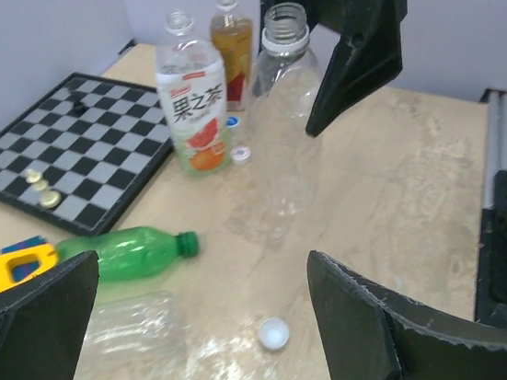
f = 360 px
(1) If a laser pointer held at the small white cap at pixel (x=273, y=330) put its dot on the green bottle at pixel (x=138, y=252), in which direction across the image was it shining, right or left?
Solution: left
(2) After swapping the positions of the small white cap at pixel (x=273, y=330) and the green bottle at pixel (x=138, y=252) in an editor, which side of the small white cap at pixel (x=273, y=330) is the green bottle at pixel (x=138, y=252) on, right or left?
Solution: right
